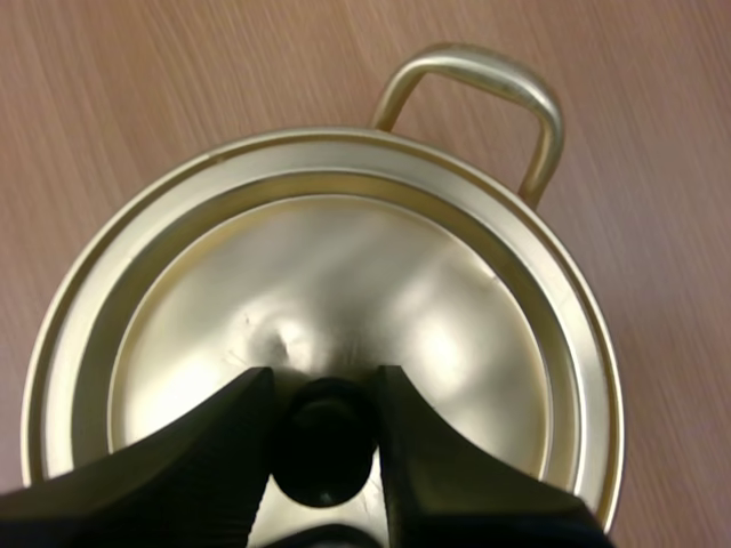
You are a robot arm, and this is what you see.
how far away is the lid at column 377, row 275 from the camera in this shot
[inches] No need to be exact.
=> Around 5 inches.
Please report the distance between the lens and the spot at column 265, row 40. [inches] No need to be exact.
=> Around 7 inches.
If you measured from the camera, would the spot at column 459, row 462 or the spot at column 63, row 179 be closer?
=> The spot at column 459, row 462.
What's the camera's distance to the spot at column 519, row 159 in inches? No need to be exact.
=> Around 7 inches.
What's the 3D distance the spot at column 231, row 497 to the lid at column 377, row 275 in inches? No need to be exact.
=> Around 3 inches.
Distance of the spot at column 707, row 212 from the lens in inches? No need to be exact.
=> Around 7 inches.
